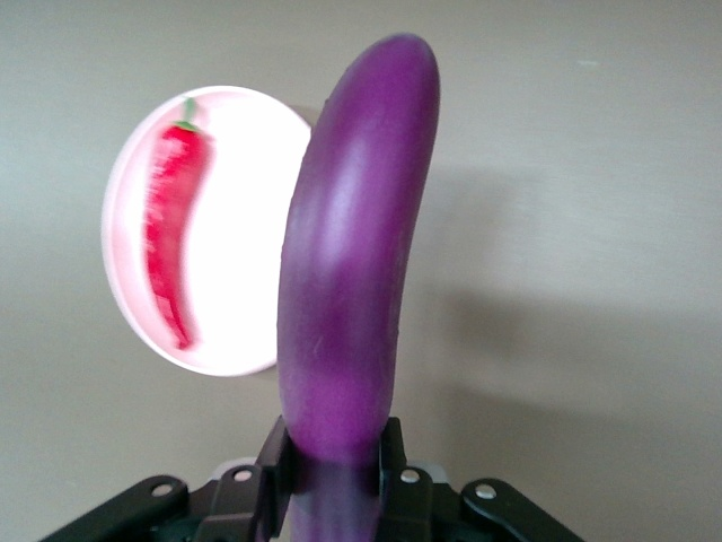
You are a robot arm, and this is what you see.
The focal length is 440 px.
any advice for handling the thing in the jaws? Grip gently to avoid bruising it
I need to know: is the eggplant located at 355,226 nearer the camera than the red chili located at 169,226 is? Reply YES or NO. YES
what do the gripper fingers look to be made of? Black plastic, with metal screws
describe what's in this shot A black gripper holds a glossy purple eggplant over a plain grayish surface, with a red chili on a pink plate behind it.
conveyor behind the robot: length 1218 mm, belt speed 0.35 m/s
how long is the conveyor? The conveyor is 1218 mm long.
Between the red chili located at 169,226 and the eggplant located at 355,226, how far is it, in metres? 0.253 m
